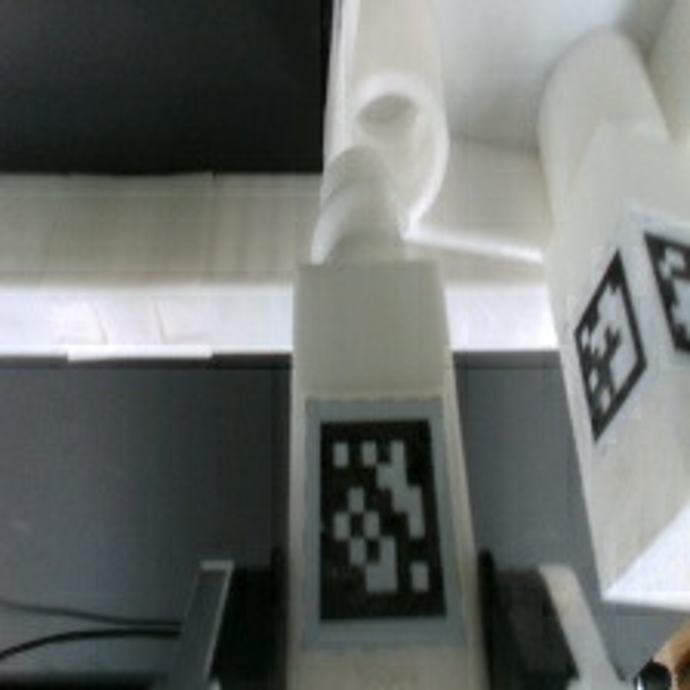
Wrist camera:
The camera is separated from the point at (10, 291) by 6.2 inches.
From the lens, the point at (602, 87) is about 5.7 inches away.
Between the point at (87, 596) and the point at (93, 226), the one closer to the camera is the point at (93, 226).
